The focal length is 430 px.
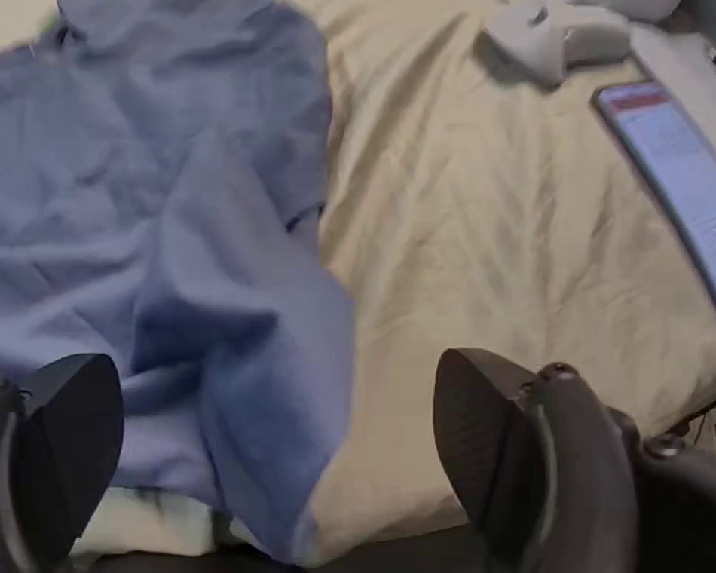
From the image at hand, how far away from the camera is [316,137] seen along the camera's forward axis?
0.194m

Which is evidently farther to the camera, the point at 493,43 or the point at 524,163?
the point at 493,43

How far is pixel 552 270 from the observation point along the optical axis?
191 mm

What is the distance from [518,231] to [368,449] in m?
0.118

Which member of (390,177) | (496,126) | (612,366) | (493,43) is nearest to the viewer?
(612,366)

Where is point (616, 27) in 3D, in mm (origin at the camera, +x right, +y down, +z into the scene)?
(210, -175, 252)

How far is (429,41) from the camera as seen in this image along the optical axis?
251 millimetres

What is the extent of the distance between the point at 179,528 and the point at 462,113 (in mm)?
240

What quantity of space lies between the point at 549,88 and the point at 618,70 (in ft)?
0.272

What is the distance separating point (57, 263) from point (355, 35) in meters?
0.229

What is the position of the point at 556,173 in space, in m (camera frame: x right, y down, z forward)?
(0.110, -0.055, 0.216)

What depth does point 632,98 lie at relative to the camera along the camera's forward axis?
24.6 centimetres

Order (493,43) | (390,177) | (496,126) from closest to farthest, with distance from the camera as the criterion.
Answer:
1. (390,177)
2. (496,126)
3. (493,43)

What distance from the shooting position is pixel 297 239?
175mm

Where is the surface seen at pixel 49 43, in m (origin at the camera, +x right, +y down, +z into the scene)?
(-0.236, -0.177, 0.231)

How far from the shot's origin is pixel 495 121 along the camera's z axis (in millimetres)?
228

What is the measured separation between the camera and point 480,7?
0.279 metres

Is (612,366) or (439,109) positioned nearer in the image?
(612,366)

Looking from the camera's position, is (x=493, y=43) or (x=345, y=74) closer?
(x=345, y=74)

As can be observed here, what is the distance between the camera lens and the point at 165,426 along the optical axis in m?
0.145

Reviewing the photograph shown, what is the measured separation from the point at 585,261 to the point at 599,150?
3.21 inches

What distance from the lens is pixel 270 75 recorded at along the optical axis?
218mm

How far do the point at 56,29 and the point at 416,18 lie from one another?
0.290 metres
